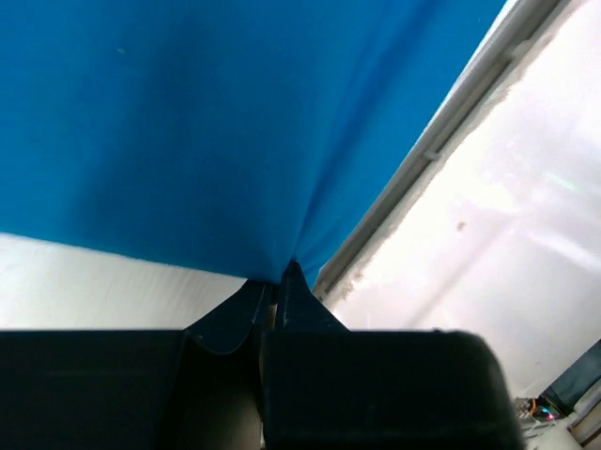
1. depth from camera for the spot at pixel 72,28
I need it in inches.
3.4 inches.
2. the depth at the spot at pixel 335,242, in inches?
6.1 inches.
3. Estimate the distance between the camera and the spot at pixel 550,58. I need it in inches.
6.5 inches.
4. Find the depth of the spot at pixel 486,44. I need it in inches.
5.9 inches.
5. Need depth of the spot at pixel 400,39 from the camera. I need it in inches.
4.9 inches.
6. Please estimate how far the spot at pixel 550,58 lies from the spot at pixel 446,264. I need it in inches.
4.7 inches.
